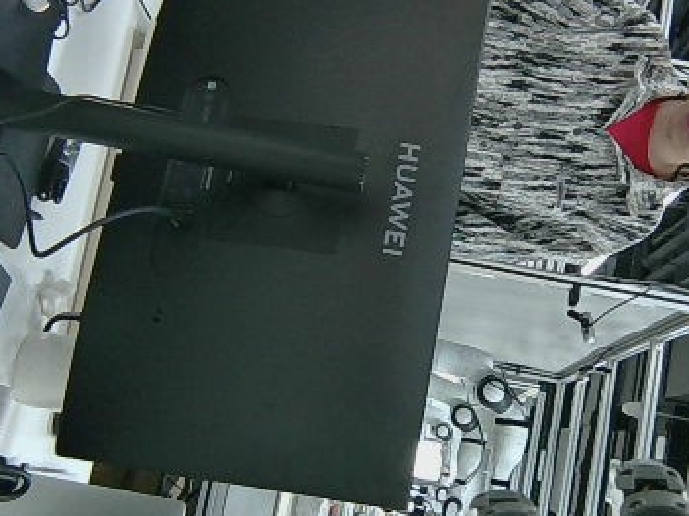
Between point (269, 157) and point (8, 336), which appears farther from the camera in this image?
point (8, 336)

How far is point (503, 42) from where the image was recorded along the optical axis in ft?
5.246

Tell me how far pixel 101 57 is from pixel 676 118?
35.59 inches

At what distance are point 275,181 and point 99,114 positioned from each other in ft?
0.516

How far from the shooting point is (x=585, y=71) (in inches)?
61.60

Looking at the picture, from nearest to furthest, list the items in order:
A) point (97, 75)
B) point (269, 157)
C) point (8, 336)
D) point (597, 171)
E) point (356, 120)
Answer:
point (269, 157)
point (356, 120)
point (8, 336)
point (97, 75)
point (597, 171)

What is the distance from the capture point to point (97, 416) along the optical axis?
31.74 inches

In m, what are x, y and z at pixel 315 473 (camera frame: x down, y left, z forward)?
(0.179, 0.024, 0.750)

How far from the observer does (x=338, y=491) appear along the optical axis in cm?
74.3

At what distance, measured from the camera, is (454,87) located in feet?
2.724

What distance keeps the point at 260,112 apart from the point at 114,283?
0.201m

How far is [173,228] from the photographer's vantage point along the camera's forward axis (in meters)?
0.835

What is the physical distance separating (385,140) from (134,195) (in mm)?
234

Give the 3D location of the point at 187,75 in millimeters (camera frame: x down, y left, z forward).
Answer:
(-169, 145, 882)

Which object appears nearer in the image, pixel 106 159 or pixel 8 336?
pixel 8 336

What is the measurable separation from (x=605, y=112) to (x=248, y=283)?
0.962 metres

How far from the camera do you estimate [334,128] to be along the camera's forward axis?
0.831 metres

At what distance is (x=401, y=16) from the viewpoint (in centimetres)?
86.0

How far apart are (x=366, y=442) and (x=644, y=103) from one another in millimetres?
1011

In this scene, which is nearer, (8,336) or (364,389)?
(364,389)

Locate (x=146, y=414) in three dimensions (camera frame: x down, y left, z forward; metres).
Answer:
(0.135, 0.169, 0.796)

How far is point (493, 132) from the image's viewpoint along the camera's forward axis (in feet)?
5.229

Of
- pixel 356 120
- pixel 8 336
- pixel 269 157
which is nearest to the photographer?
pixel 269 157
